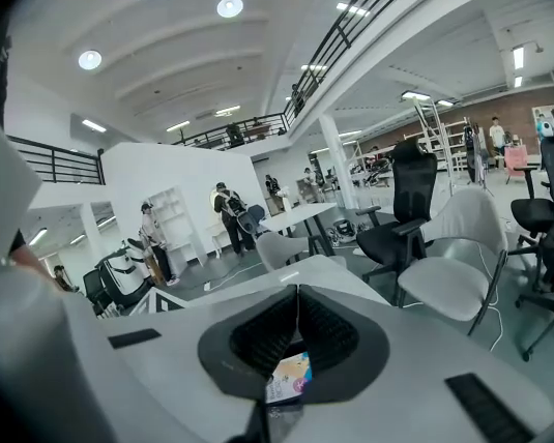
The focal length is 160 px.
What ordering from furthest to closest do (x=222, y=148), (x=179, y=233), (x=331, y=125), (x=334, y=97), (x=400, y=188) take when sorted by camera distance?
(x=222, y=148), (x=179, y=233), (x=331, y=125), (x=334, y=97), (x=400, y=188)

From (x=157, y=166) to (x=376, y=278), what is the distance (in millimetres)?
4773

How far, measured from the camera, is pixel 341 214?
11.553 ft

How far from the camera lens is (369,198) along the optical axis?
319.7 cm

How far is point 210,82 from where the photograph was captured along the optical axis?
16.009 ft

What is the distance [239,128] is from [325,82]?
3867mm

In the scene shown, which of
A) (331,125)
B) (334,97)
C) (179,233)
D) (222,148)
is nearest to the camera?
(334,97)

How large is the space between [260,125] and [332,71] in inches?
156.23

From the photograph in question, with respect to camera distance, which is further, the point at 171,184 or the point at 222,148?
the point at 222,148

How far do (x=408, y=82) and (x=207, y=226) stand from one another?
5736 millimetres

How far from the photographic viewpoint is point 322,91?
2499 mm

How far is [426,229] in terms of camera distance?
2.196 ft

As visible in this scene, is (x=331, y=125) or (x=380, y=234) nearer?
(x=380, y=234)

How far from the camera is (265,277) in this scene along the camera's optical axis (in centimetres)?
70.1

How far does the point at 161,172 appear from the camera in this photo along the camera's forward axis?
10.914ft

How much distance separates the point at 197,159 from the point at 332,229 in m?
3.49

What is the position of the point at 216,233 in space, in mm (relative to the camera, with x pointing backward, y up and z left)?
(-3646, -289, 1419)

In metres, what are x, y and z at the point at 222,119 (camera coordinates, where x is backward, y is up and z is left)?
(-7.036, 5.176, 2.971)

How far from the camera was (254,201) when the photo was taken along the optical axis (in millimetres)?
4001

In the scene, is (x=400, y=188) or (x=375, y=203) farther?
(x=375, y=203)

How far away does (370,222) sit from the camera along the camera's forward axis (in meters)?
2.52

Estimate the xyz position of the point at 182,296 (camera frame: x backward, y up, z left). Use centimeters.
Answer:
(-238.6, -127.2, 161.0)

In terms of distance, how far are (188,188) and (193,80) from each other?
4824 millimetres
